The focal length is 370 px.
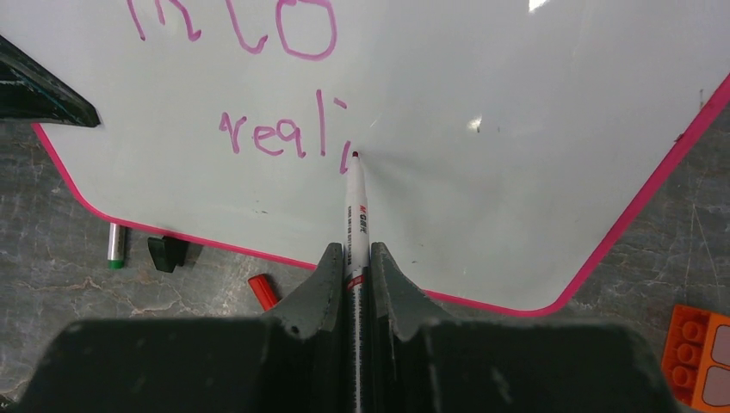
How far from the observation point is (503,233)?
208 mm

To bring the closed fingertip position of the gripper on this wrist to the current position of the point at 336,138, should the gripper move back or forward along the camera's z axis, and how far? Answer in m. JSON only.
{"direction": "forward", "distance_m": 0.041}

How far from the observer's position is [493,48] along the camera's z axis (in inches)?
5.81

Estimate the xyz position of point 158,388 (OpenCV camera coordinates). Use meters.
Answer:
(-0.017, 0.015, 0.031)

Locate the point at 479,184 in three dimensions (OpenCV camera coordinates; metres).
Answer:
(0.060, -0.012, 0.190)

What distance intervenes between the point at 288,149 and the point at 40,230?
255 millimetres

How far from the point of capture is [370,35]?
0.507 feet

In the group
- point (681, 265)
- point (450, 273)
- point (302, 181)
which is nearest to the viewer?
point (302, 181)

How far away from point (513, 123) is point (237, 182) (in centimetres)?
15.8

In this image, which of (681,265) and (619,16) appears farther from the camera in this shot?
(681,265)

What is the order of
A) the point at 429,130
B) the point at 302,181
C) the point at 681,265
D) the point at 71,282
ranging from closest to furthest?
the point at 429,130
the point at 302,181
the point at 681,265
the point at 71,282

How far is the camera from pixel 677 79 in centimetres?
14.0

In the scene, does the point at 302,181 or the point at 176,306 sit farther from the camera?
the point at 176,306

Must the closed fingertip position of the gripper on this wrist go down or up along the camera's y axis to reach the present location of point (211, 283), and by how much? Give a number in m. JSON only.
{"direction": "down", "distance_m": 0.043}

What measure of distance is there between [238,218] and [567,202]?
196mm

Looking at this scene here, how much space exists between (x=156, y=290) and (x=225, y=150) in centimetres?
15.7

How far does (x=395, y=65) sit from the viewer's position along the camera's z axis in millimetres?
160

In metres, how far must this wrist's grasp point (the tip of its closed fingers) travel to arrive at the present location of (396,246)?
0.09

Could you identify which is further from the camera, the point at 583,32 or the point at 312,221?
the point at 312,221

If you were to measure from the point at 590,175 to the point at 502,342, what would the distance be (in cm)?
17.2

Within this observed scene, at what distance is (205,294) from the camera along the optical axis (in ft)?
0.96

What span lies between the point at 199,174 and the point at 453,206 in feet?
0.51

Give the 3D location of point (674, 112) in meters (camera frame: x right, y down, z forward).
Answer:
(0.125, -0.039, 0.148)

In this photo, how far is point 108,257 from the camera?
30.0 cm

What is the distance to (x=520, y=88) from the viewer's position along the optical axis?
6.10 inches

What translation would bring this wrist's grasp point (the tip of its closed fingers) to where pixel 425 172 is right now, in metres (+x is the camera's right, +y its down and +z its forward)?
(0.034, -0.036, 0.043)

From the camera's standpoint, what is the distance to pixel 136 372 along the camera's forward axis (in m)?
0.03
